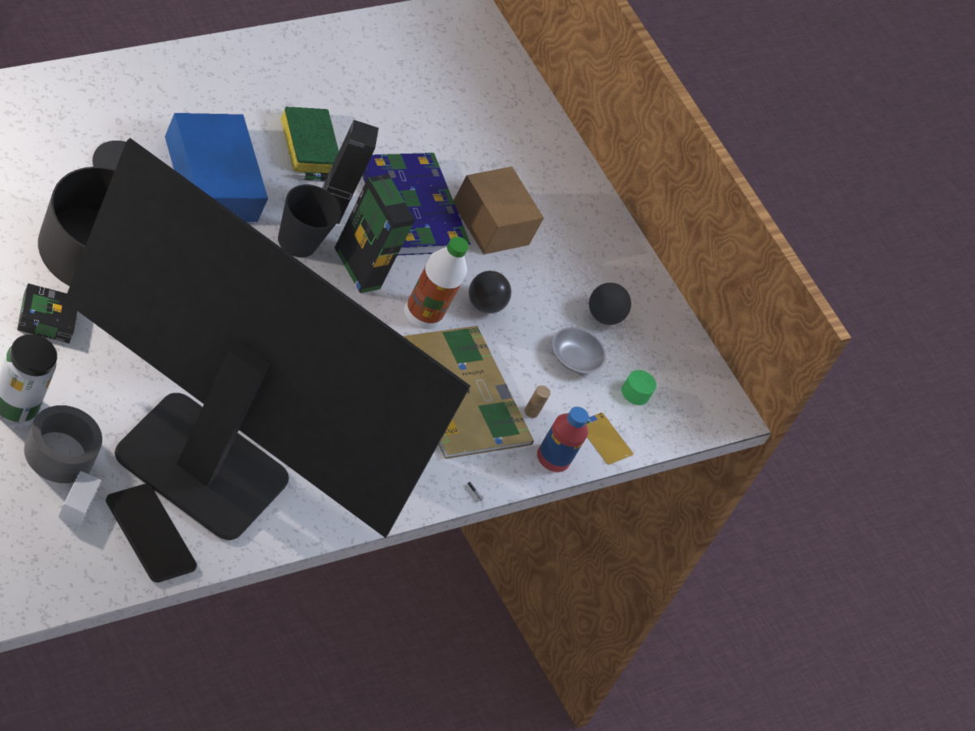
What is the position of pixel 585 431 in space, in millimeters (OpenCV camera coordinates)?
(146, 99, 4895)

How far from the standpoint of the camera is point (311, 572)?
227.92 inches

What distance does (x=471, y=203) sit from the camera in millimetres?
5167

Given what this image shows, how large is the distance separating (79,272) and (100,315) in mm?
72

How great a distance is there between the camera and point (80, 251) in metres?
4.780

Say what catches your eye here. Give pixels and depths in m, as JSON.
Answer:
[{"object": "jar", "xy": [26, 377], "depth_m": 4.573}, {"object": "phone", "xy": [151, 533], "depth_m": 4.607}]

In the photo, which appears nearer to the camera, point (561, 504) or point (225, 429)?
point (225, 429)

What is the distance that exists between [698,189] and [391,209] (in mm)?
541

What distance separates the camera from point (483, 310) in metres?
5.064

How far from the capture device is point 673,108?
17.005 ft

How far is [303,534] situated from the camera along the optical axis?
470.7cm

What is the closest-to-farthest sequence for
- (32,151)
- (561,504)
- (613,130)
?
(32,151) < (613,130) < (561,504)

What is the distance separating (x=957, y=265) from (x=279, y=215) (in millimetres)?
2207

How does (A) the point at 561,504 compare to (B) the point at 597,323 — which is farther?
(A) the point at 561,504

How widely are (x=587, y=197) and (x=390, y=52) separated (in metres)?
0.404

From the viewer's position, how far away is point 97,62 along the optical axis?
5138 mm

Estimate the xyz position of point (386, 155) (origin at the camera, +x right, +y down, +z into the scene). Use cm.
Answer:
(-16.0, -33.3, 520.0)

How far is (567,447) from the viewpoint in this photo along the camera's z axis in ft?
16.066
